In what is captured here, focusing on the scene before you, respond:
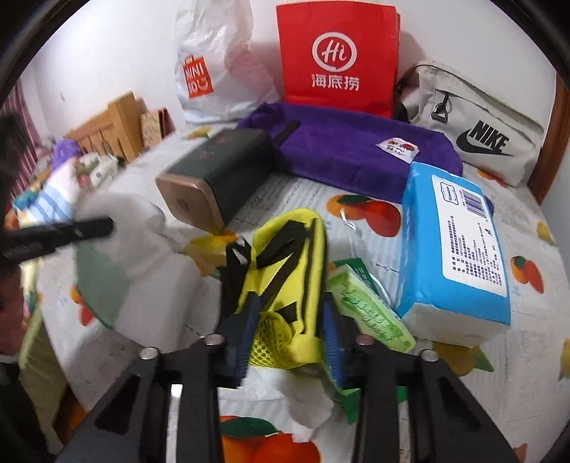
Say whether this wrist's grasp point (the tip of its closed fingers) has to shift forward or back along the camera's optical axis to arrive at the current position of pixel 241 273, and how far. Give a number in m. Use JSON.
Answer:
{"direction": "forward", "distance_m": 0.034}

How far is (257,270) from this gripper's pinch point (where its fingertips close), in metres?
0.042

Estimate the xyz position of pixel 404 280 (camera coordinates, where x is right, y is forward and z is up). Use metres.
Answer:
(0.080, 0.137, -0.026)

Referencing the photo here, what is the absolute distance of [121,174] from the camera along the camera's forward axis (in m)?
0.344

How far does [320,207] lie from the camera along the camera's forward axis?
0.765ft

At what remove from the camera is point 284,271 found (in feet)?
0.434

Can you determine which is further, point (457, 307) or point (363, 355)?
point (457, 307)

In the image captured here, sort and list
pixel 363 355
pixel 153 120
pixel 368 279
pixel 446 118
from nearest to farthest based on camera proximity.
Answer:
pixel 363 355 < pixel 368 279 < pixel 446 118 < pixel 153 120

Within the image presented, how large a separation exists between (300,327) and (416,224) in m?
0.109

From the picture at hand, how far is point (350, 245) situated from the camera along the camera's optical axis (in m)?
0.198

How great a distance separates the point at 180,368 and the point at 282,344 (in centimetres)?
5.2

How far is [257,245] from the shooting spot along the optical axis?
0.161 metres

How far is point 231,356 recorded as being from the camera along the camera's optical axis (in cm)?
7.1

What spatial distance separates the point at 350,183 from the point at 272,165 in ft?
0.326

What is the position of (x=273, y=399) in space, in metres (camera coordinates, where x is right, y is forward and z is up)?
(-0.011, 0.119, -0.104)

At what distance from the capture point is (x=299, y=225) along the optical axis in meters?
0.141

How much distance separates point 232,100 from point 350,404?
50.6 cm

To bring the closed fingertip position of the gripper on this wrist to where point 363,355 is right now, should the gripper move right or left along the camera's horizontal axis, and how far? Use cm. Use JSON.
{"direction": "right", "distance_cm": 2.6}

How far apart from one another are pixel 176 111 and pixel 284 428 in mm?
914

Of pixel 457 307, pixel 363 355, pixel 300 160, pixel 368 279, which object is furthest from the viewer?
pixel 300 160

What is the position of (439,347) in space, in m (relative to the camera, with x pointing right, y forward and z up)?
(0.117, 0.127, -0.082)

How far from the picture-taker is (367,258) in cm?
18.8

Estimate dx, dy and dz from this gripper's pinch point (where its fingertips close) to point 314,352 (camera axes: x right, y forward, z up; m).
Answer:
(0.011, -0.034, -0.016)

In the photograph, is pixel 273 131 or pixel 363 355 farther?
pixel 273 131

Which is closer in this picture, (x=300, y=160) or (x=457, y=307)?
(x=457, y=307)

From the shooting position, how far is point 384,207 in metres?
0.227

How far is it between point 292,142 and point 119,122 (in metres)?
0.835
